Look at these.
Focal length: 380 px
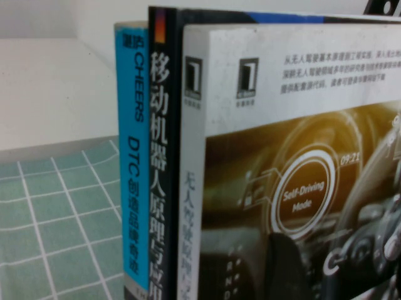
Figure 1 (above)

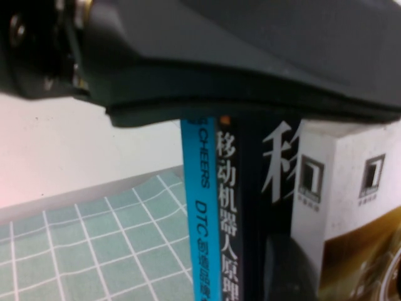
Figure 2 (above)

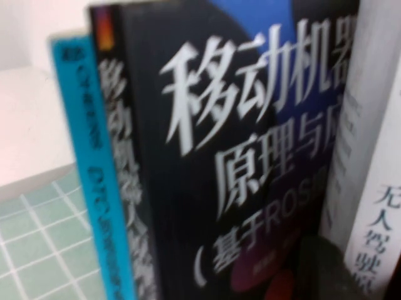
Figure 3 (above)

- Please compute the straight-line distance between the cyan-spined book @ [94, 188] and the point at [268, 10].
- I'd say 7.0 centimeters.
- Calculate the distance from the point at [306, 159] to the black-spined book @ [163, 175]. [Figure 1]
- ~5.2 centimeters
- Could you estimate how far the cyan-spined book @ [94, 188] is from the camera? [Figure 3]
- It's roughly 11.4 centimeters from the lens.
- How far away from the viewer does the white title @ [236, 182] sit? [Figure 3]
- Approximately 11.2 centimeters.
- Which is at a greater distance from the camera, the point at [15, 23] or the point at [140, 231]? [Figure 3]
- The point at [15, 23], by depth.
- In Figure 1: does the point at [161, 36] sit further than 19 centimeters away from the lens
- no
